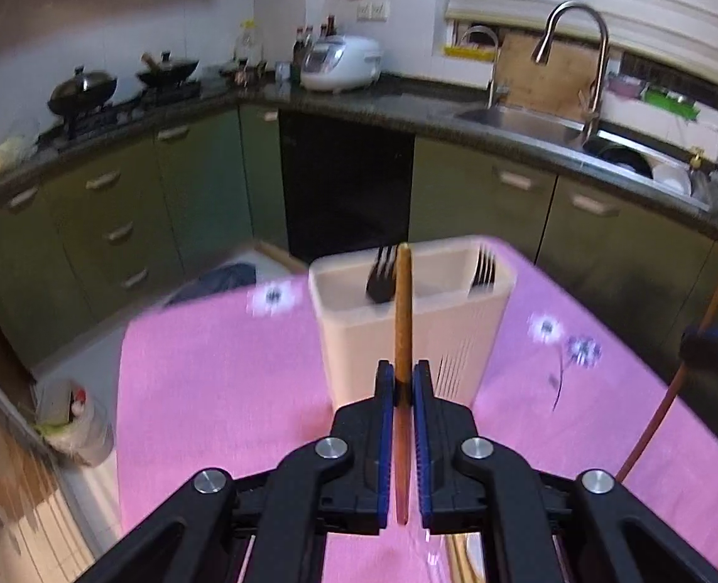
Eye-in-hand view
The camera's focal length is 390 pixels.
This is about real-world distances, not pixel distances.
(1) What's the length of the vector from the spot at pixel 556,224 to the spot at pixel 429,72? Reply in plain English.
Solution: It comes to 962 mm.
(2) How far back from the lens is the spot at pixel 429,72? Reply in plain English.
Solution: About 1401 mm.
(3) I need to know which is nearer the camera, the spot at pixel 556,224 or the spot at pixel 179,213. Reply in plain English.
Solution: Should be the spot at pixel 556,224.
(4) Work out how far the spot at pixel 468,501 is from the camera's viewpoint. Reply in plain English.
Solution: The camera is 67 mm from the spot at pixel 468,501.
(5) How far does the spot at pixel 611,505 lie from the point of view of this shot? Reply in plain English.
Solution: 51 mm.
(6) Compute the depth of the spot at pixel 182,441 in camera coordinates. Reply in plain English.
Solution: It's roughly 329 mm from the lens.
